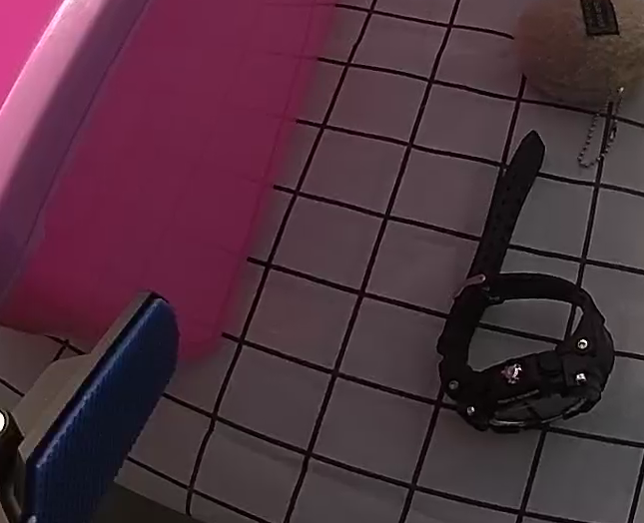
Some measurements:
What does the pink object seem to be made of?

plastic

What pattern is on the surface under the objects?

dark grid lines

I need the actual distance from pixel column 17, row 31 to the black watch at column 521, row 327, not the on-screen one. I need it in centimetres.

34.7

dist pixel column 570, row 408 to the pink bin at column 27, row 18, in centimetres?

38.2

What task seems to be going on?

The gripper seems to be tidying small items, perhaps into the container.

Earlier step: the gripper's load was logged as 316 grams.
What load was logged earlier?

316 grams

